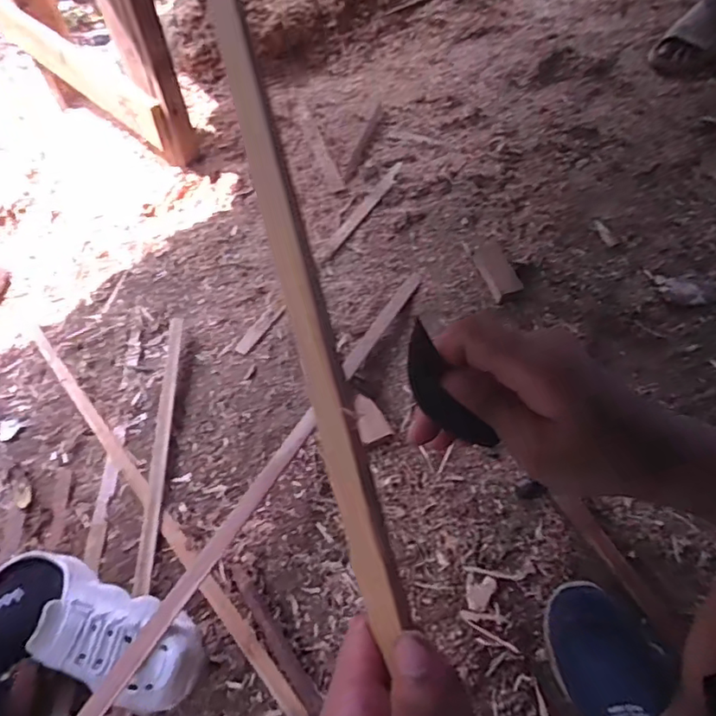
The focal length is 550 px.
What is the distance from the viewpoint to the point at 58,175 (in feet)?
4.38

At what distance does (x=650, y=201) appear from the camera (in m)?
1.05

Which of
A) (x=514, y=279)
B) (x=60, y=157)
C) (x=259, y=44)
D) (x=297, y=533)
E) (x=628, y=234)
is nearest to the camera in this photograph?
(x=297, y=533)

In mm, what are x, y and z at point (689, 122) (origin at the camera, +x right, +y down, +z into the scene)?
(687, -488, 1148)

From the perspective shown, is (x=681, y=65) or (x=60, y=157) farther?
(x=60, y=157)

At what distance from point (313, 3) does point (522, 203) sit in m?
0.70

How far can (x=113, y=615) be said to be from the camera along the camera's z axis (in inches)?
23.97

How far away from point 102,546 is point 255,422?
0.26 m

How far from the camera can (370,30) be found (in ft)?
4.33

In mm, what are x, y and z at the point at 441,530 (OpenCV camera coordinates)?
(112, 232, 744)

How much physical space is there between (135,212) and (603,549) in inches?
39.90

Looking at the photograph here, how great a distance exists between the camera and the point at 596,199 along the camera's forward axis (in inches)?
41.63

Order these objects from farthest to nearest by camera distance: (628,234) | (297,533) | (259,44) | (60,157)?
(60,157)
(259,44)
(628,234)
(297,533)

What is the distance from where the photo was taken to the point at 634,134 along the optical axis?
1.14 metres

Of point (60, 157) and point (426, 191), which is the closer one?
point (426, 191)

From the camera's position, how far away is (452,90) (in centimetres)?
126.0

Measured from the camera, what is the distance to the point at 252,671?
2.172 feet

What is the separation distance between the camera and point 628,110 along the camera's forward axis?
3.816ft

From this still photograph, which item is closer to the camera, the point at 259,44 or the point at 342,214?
the point at 342,214

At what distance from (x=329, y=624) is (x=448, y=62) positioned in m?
1.25

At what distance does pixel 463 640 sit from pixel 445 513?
156 millimetres

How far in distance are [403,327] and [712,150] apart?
0.76m

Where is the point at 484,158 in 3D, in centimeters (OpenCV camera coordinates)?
(25.6, -40.3, 112.1)
